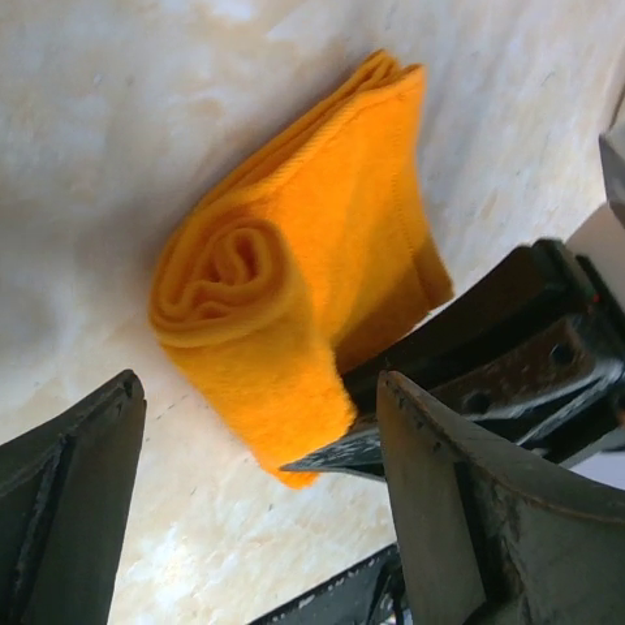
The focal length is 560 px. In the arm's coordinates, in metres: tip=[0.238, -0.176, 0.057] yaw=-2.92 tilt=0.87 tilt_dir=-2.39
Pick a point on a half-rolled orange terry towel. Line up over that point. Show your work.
Half-rolled orange terry towel: pixel (328, 296)
Where the gripper would land: (215, 361)
Error right in the picture ≈ 0.076 m
Error up in the picture ≈ -0.011 m, after correcting for the viewing angle (in raw pixels, the point is above the landing spot)
Picture right, in the arm's axes = (cos(yaw), sin(yaw)) = (cos(-2.92), sin(-2.92)) = (-0.976, -0.220)
Picture up, in the arm's axes = (-sin(yaw), cos(yaw)) = (0.220, -0.976)
Move = error right · picture right + error up · picture up = 0.076 · (-0.976, -0.220) + (-0.011) · (0.220, -0.976) = (-0.077, -0.006) m
New position = tip + move = (0.238, -0.176) + (-0.077, -0.006) = (0.161, -0.182) m
Length of the move = √((-0.077)² + (-0.006)²) = 0.077 m
Lined up to begin with (within 0.02 m)? 0.077 ≥ 0.02, so no
